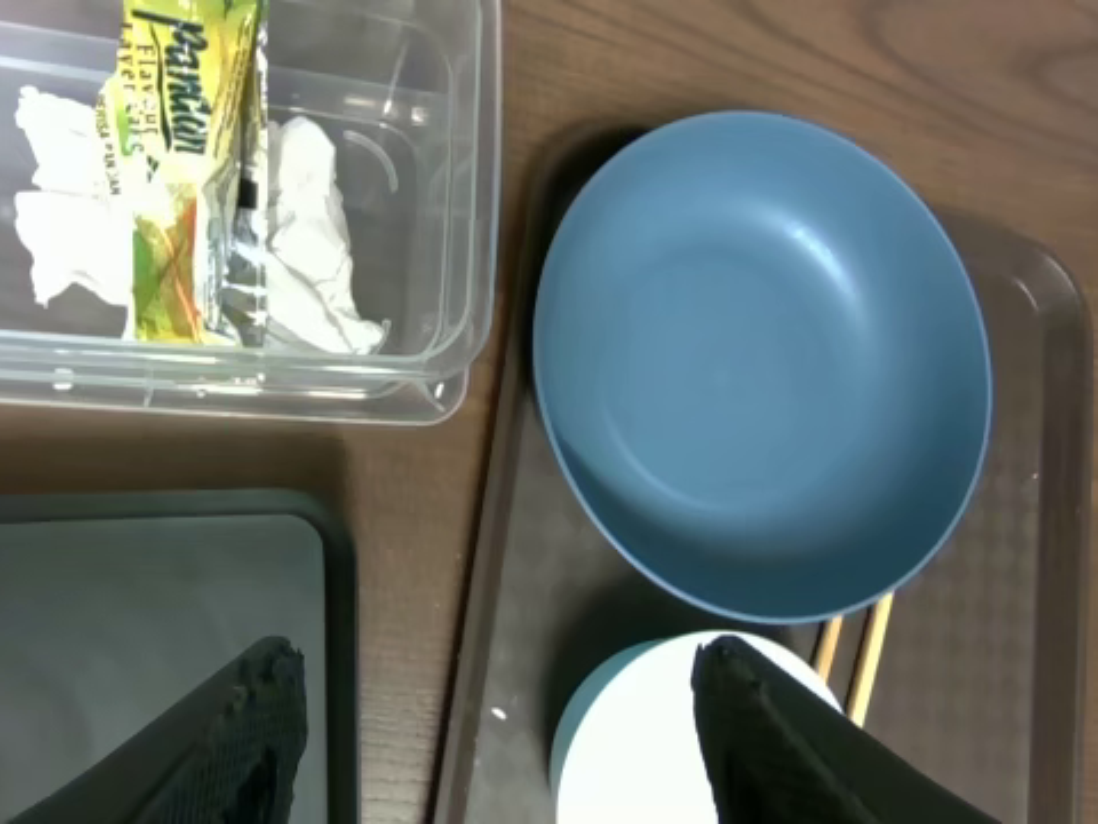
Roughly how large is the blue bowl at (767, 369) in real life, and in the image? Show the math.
True size ~ 20.2 cm
Opposite edges: (761, 113), (761, 621)
Apparent size = 621 - 113 = 508 px
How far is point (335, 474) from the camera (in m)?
0.29
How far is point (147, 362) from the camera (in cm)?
18.6
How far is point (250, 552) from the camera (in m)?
0.28
